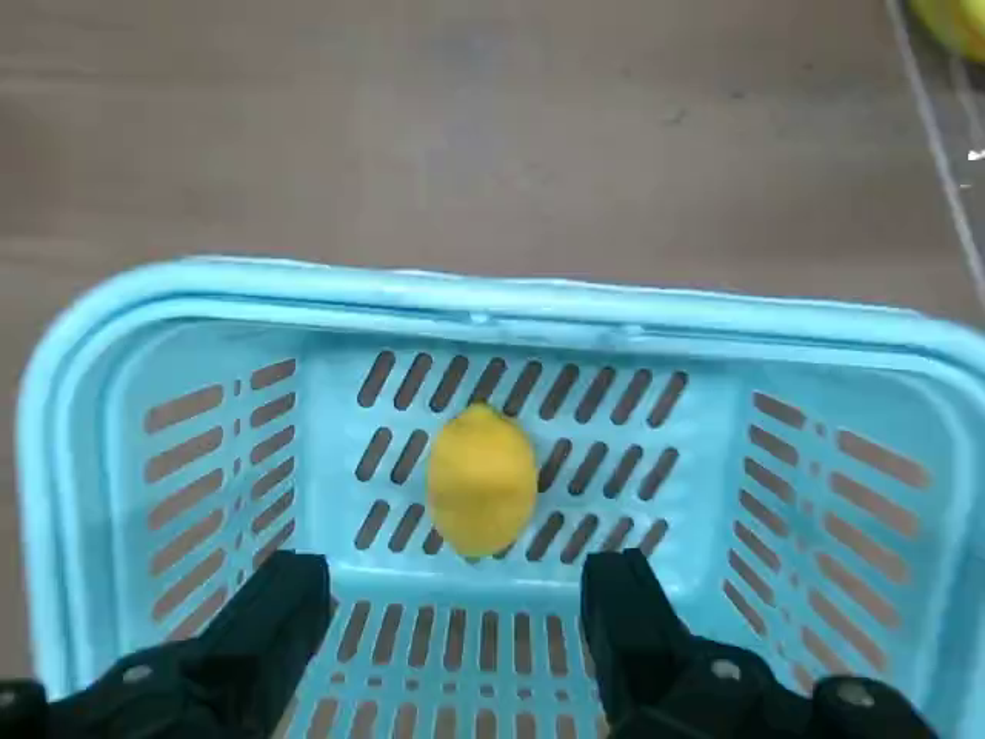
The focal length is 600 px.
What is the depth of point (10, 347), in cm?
35.6
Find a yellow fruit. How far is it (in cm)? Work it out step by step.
Position in the image: (480, 465)
Edges: (481, 404), (481, 556)
Size in pixels = 556 - 404 = 152 px
True size ≈ 8.3 cm
Depth = focal length × true size / size in pixels = 600 × 8.3 / 152 = 32.8 cm
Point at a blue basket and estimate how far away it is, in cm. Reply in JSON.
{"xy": [223, 411], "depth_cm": 26.2}
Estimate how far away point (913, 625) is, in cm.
21.6
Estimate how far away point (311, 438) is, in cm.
35.8
